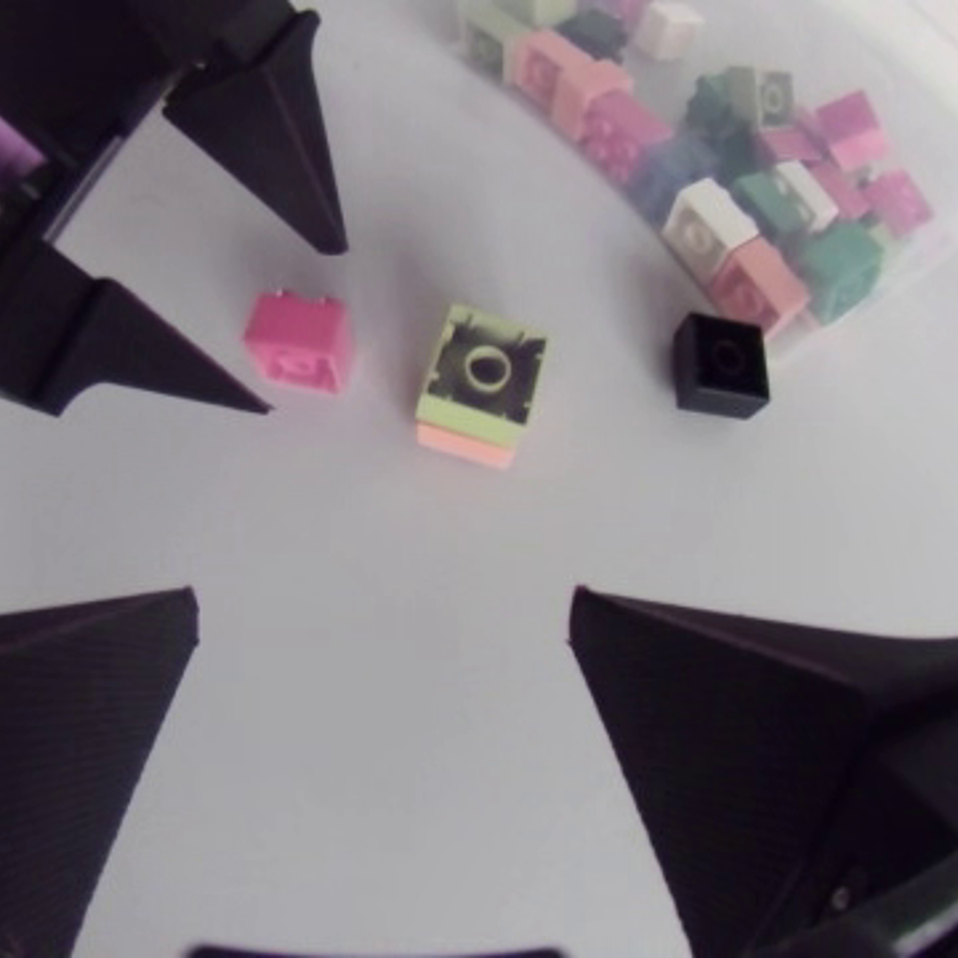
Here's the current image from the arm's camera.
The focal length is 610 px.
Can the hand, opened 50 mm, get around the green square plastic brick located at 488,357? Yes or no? Yes
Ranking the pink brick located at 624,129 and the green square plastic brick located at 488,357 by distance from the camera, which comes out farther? In terms of distance to the camera, between the pink brick located at 624,129 and the green square plastic brick located at 488,357 the larger belongs to the pink brick.
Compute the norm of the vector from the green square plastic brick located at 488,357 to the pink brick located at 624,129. The green square plastic brick located at 488,357 and the pink brick located at 624,129 are 133 mm apart.
